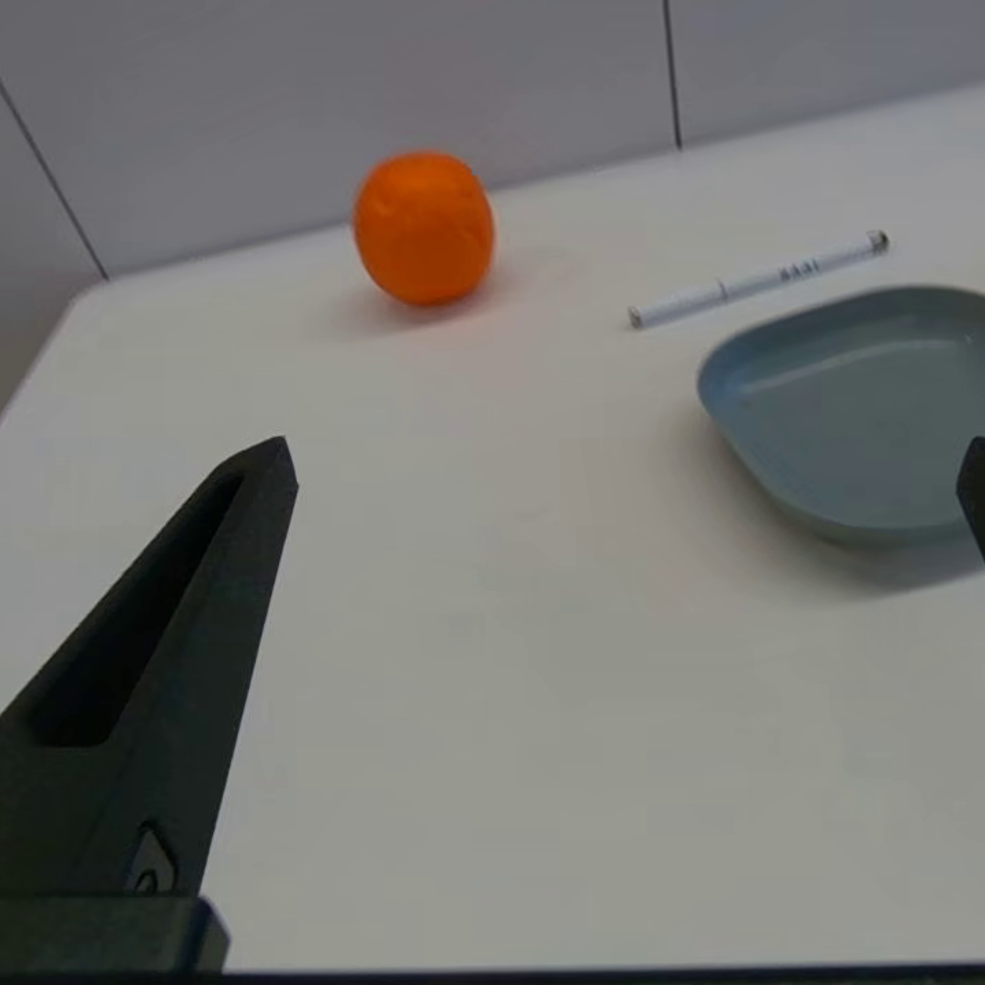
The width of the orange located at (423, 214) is 71 mm.
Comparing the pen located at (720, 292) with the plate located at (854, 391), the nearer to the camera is the plate.
